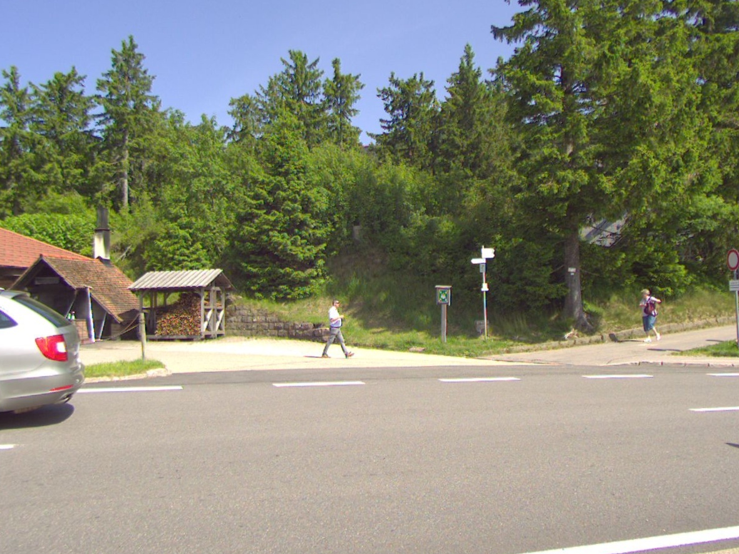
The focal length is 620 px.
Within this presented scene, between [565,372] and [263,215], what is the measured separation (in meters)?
18.2

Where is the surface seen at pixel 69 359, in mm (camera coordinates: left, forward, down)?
(3080, 6151, 808)

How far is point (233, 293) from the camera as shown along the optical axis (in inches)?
1092

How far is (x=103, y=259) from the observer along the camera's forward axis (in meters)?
29.5

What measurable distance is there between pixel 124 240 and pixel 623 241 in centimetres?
2819

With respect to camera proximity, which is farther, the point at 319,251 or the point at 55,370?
the point at 319,251

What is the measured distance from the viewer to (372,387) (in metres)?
9.42

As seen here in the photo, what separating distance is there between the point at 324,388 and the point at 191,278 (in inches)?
682

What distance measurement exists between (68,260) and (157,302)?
14.7ft

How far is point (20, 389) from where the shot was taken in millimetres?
6047

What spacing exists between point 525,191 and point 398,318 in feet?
22.4

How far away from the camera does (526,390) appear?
30.3ft

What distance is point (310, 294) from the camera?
27.6 m

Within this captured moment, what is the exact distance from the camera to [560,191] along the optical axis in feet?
66.4

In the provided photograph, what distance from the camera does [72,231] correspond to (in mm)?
38711

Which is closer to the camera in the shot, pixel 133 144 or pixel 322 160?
pixel 322 160

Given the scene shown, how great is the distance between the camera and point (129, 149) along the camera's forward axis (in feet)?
201

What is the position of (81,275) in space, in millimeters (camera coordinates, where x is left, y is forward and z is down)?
(12816, 26739, -78)

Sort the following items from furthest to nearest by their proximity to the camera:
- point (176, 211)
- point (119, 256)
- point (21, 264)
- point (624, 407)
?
point (119, 256) > point (176, 211) > point (21, 264) > point (624, 407)

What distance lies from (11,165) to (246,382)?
6044 centimetres

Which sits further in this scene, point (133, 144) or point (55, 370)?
point (133, 144)

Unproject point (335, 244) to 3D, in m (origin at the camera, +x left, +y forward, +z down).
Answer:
(1.65, 29.06, -1.46)

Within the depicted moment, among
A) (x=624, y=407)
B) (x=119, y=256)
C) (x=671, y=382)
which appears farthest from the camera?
(x=119, y=256)
